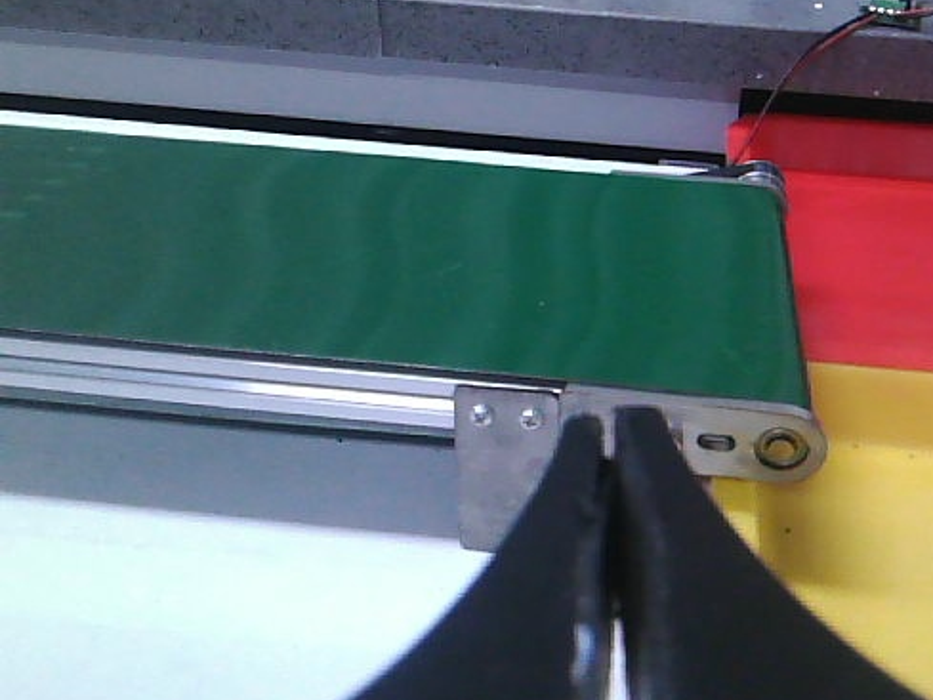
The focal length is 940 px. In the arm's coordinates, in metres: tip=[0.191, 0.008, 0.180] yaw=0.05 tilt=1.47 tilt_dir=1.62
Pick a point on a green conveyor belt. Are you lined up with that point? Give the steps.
Green conveyor belt: pixel (634, 281)
Spot straight below the gripper: below the picture
Offset right in the picture ≈ 0.008 m
Offset up in the picture ≈ 0.210 m
Picture right, in the arm's axes = (cos(yaw), sin(yaw)) = (cos(0.05), sin(0.05)) = (0.999, 0.050)
Picture up, in the arm's axes = (-sin(yaw), cos(yaw)) = (-0.050, 0.999)
Move = offset right × picture right + offset up × picture up = 0.008 × (0.999, 0.050) + 0.210 × (-0.050, 0.999) = (-0.003, 0.210) m
Goal = tip + move = (0.191, 0.008) + (-0.003, 0.210) = (0.188, 0.218) m
Length of the move = √((-0.003)² + 0.210²) = 0.210 m
Lined up (within 0.02 m)? 0.210 ≥ 0.02, so no
